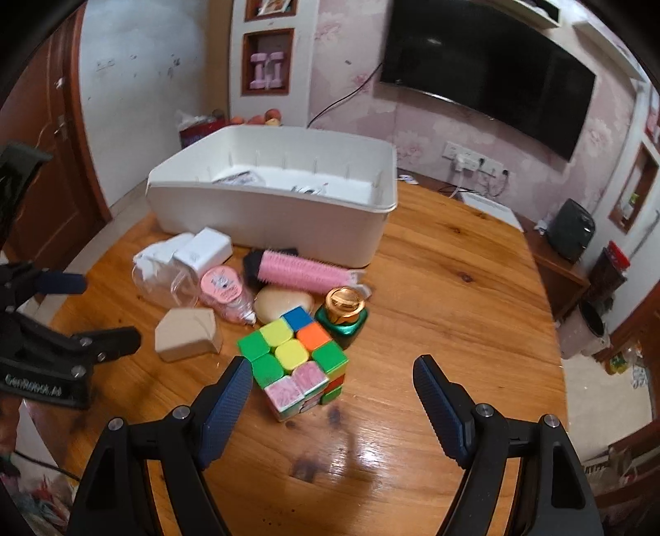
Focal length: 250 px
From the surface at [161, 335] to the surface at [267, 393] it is 11.8 cm.
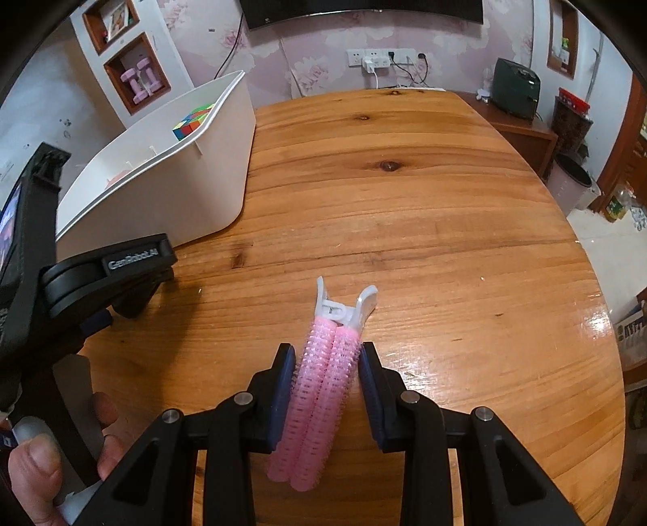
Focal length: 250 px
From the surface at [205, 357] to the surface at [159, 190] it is 11.5 cm.
